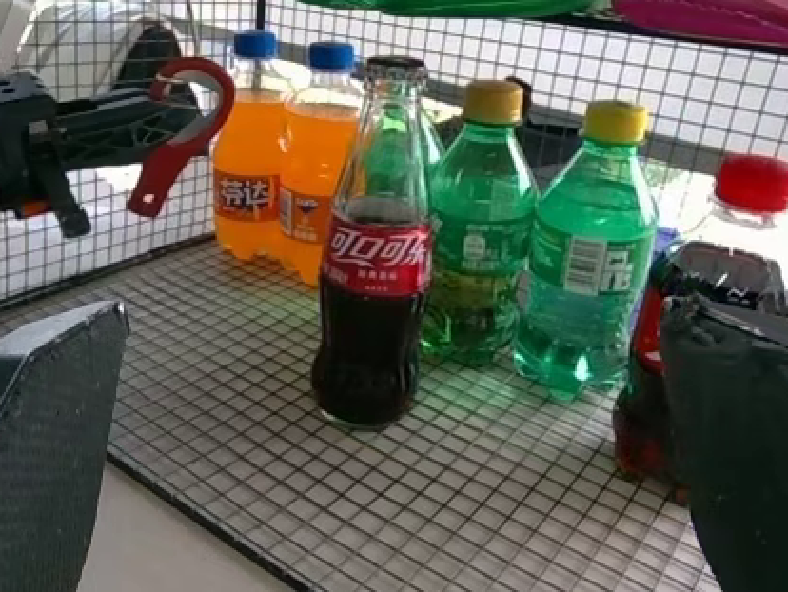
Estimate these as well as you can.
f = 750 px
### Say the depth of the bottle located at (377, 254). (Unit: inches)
13.5

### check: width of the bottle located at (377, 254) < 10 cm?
Yes.

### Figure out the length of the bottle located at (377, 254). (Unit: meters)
0.177

